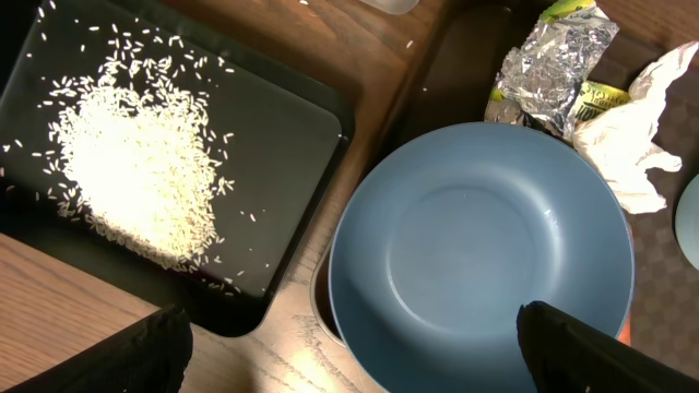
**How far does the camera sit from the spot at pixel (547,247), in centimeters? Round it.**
27 centimetres.

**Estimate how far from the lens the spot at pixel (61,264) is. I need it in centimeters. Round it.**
The spot at pixel (61,264) sits about 29 centimetres away.

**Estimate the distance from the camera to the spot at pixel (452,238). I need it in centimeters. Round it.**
28 centimetres from the camera.

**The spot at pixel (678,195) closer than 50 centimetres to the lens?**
yes

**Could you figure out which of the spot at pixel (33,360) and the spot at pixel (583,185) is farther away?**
The spot at pixel (33,360) is the farther one.

